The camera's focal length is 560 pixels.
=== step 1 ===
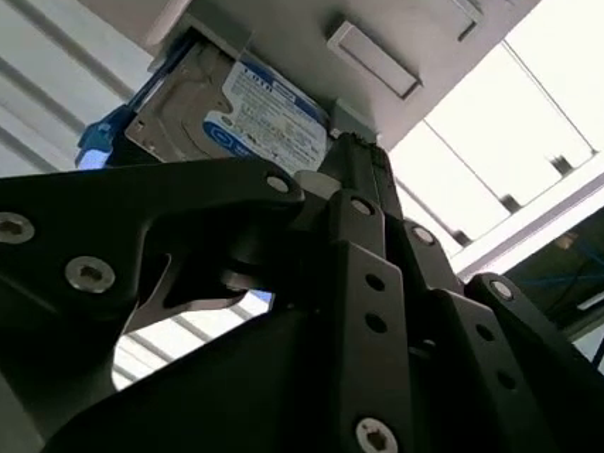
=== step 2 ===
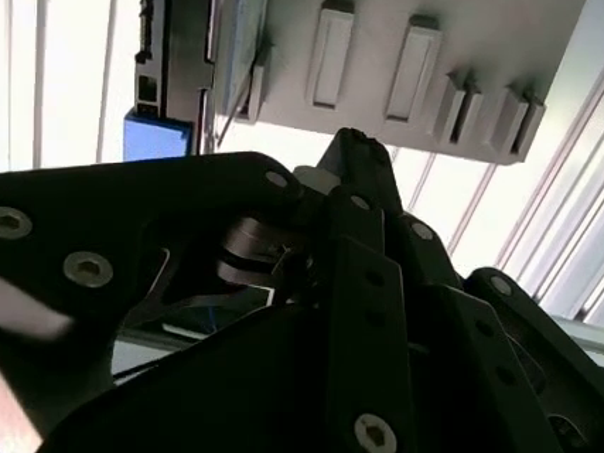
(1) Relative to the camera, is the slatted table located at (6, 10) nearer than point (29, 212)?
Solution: no
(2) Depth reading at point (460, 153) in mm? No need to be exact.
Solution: Maybe 337 mm.
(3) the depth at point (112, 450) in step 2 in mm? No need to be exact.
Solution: 60 mm, roughly.
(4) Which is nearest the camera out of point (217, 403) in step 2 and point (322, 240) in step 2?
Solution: Point (217, 403) in step 2 is closest.
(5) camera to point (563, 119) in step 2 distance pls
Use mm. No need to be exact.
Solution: Approximately 328 mm.
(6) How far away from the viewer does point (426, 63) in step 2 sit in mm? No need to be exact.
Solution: Close to 298 mm.
